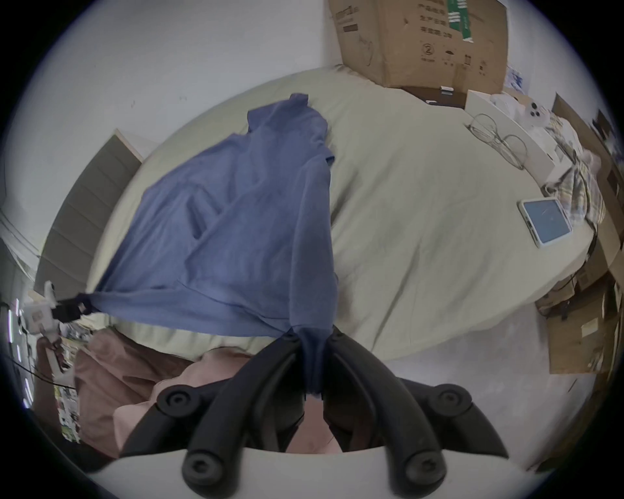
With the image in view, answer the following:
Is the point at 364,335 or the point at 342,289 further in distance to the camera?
the point at 342,289

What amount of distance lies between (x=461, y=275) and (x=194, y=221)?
0.36 metres

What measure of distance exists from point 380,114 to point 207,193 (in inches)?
14.27

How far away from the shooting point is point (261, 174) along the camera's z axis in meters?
0.25

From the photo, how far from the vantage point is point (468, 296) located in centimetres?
13.5

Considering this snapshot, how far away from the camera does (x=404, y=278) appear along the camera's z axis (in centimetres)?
16.2

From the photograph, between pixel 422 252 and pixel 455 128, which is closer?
pixel 422 252

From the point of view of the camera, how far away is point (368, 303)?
0.16 meters

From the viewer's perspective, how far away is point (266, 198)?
9.02 inches

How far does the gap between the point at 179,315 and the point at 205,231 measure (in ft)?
0.42

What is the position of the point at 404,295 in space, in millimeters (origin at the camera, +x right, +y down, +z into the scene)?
(87, 43, 156)

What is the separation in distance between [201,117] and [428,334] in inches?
49.52

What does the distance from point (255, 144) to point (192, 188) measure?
148 mm

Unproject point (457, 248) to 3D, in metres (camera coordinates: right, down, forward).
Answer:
(0.155, -0.002, 0.157)

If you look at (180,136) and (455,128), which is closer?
(455,128)

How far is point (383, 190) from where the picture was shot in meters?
0.21

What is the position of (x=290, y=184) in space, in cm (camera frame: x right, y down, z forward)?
(-2.9, -8.7, 23.2)

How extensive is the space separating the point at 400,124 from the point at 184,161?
1.873ft

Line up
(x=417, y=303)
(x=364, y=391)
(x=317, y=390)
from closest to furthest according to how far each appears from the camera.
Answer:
(x=364, y=391)
(x=317, y=390)
(x=417, y=303)

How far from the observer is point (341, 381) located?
0.07 m

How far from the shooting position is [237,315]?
188mm

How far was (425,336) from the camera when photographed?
138 mm

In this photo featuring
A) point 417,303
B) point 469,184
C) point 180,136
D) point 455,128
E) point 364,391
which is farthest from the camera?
point 180,136
